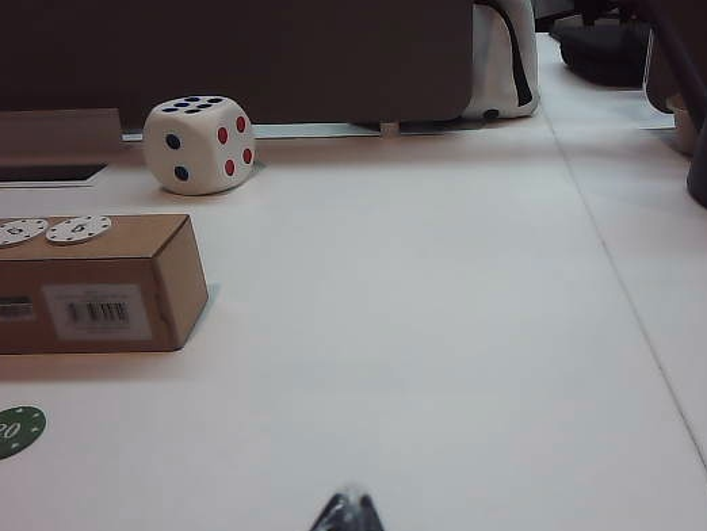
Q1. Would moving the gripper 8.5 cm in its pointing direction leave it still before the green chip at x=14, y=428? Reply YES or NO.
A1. YES

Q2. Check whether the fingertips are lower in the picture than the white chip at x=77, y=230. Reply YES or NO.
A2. YES

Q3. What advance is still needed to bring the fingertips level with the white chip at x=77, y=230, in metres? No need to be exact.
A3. 0.28 m

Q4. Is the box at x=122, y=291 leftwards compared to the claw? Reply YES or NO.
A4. YES

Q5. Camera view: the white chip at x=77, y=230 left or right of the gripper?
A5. left

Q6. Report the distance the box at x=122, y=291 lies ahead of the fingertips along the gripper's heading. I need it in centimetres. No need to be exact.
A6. 24 cm

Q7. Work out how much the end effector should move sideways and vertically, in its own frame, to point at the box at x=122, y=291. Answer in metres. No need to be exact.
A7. left: 0.17 m and down: 0.13 m

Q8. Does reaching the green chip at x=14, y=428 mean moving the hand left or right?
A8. left

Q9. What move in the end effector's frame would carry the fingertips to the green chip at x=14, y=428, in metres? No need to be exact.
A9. left: 0.21 m, down: 0.17 m and forward: 0.17 m

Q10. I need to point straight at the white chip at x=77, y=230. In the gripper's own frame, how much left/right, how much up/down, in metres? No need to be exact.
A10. left: 0.21 m and down: 0.11 m

